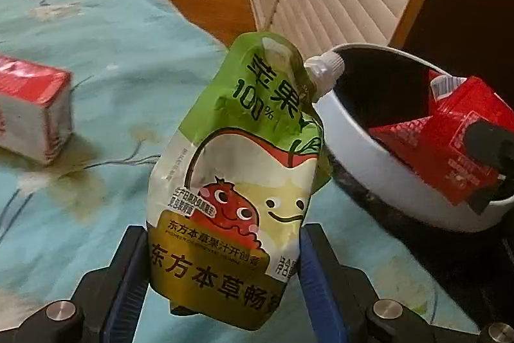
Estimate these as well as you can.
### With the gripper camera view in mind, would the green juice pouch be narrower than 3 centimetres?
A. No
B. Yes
A

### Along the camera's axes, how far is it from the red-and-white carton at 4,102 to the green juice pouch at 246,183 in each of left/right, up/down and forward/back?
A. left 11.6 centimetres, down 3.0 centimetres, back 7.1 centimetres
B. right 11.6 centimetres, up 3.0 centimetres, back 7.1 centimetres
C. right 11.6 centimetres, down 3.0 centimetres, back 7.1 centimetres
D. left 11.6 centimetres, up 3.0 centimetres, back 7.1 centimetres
C

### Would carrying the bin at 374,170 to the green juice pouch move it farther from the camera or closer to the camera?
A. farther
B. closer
B

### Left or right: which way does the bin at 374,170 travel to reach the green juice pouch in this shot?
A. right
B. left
B

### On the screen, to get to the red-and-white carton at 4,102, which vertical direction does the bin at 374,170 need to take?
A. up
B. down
A

